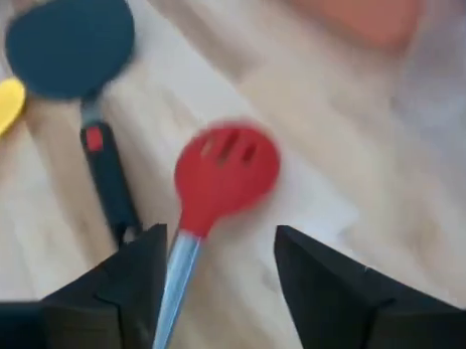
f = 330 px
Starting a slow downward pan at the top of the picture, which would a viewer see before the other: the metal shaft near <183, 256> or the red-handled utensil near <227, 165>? The red-handled utensil
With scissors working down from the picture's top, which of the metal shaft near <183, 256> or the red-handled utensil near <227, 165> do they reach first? The red-handled utensil
